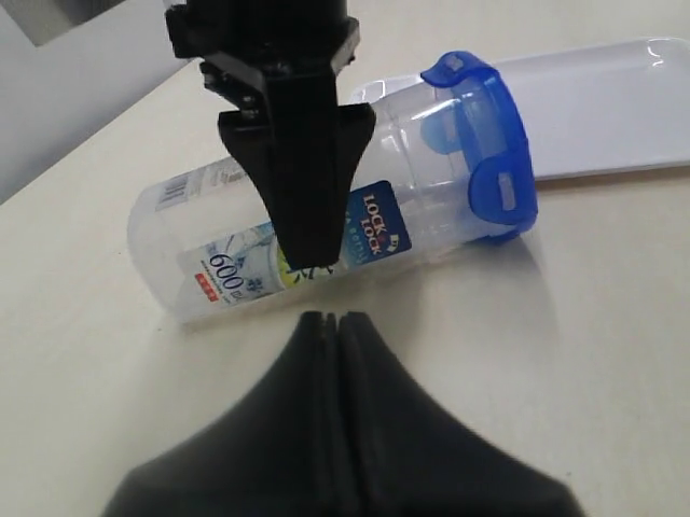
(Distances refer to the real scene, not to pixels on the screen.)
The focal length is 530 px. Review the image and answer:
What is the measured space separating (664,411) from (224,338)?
17.8cm

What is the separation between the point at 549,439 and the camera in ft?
0.577

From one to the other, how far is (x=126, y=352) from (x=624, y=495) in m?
0.214

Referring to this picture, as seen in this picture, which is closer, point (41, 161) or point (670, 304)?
point (670, 304)

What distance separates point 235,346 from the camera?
9.63 inches

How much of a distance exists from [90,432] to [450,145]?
18.9 centimetres

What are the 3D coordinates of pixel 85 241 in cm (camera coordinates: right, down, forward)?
(-17.4, 0.5, 36.2)

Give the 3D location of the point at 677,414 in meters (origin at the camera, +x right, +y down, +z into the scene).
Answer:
(0.108, 0.058, 0.173)

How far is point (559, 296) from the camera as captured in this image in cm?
22.5

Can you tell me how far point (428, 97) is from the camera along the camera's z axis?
21.3 centimetres

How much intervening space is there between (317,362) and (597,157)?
26.5 centimetres

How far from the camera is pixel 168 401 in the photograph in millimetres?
227

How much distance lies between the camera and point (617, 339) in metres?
0.201

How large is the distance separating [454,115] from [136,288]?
202mm

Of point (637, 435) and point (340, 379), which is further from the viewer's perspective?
point (637, 435)

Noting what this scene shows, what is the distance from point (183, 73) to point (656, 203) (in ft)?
1.873

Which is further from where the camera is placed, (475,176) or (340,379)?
(475,176)

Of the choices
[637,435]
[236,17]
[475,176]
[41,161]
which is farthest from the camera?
[41,161]

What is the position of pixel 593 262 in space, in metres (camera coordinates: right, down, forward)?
(0.111, 0.012, 0.237)

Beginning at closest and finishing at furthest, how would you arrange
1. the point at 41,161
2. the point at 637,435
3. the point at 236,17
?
the point at 236,17 < the point at 637,435 < the point at 41,161

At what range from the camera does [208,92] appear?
0.580 m

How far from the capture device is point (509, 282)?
0.782ft

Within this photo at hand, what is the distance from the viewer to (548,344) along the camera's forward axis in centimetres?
20.7
